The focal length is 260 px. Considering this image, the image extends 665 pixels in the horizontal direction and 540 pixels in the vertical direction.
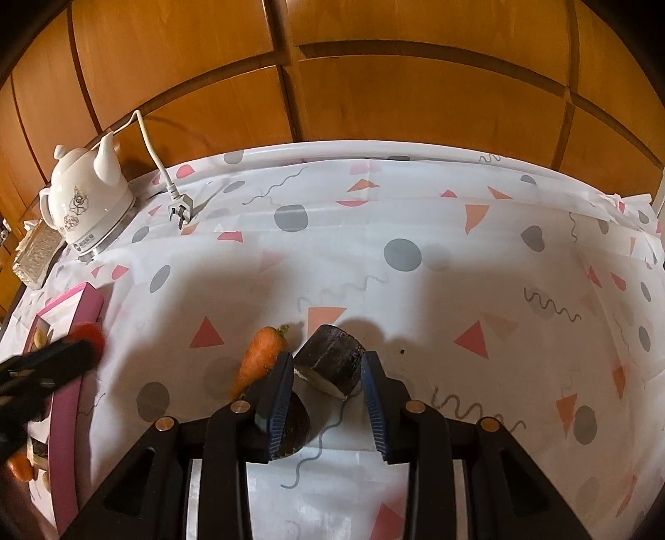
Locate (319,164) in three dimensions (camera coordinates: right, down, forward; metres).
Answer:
(-0.009, -0.150, 0.280)

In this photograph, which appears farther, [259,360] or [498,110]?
[498,110]

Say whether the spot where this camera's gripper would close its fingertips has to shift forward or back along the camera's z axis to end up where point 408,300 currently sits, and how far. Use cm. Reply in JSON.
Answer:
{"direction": "forward", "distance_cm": 4.0}

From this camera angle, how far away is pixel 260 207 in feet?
0.81

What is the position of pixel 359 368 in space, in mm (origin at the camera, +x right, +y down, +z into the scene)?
(16, 38, 121)

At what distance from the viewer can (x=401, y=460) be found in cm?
6.3

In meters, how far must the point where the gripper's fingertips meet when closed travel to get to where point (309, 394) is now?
0.03

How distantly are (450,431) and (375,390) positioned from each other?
0.105 feet

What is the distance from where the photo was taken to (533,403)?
0.362 ft

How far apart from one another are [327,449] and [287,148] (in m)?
0.32

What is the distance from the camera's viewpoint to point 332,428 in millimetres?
123

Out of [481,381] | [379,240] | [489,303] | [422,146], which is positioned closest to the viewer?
[481,381]

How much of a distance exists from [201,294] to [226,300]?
0.083ft

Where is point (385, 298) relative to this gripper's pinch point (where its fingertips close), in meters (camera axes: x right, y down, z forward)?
(0.039, -0.031, 0.043)

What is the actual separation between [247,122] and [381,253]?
10.12 inches

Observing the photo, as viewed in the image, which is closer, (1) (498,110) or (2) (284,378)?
(2) (284,378)

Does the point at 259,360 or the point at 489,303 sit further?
the point at 489,303

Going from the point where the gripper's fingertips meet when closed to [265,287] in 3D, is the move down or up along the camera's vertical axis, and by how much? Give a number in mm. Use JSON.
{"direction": "up", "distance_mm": 39}

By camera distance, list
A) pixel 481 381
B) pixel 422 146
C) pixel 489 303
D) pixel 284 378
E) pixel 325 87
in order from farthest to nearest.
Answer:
pixel 422 146 → pixel 325 87 → pixel 489 303 → pixel 481 381 → pixel 284 378

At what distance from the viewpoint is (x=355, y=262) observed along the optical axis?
0.631ft

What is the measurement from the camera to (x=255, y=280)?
19.1 cm

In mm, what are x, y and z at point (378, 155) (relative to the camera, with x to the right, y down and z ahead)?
(62, -164, 277)

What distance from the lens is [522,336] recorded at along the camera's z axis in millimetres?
140

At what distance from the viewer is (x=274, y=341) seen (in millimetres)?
141

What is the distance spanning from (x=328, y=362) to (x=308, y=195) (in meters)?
0.19

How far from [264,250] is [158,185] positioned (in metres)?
0.28

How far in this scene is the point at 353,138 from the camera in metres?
0.28
